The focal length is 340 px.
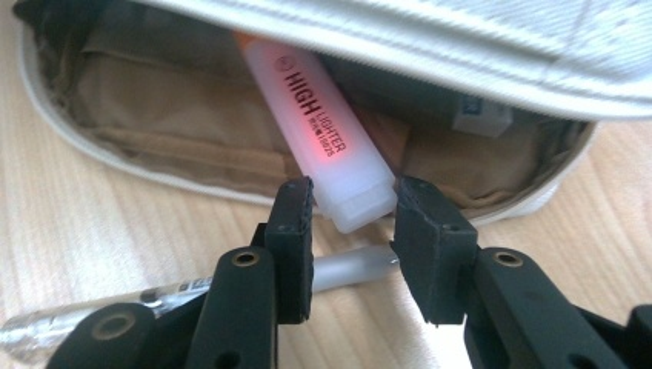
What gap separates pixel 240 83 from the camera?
141 mm

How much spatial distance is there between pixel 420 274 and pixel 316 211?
2.10 inches

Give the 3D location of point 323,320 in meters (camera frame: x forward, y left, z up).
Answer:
(0.113, 0.001, -0.046)

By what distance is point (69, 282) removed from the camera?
0.119 metres

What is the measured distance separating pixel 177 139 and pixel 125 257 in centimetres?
4.8

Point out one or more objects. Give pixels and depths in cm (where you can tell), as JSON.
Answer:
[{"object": "pink highlighter", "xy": [323, 131], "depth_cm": 9.9}, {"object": "table", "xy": [93, 223], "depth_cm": 12.6}, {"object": "clear pen", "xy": [74, 315]}]

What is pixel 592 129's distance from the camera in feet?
0.394

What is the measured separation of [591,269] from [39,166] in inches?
8.45

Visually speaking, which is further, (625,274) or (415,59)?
(625,274)

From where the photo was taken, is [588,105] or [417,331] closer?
[588,105]

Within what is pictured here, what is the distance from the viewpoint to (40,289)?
0.387ft

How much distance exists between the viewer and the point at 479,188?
12.6 centimetres

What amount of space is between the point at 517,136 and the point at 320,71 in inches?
3.26

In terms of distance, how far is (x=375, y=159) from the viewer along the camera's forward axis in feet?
0.321

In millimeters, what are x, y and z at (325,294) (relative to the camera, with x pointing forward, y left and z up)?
(116, 0, -38)

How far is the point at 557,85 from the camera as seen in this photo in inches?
2.67

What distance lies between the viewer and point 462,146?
0.131 m

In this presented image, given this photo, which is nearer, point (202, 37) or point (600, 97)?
point (600, 97)
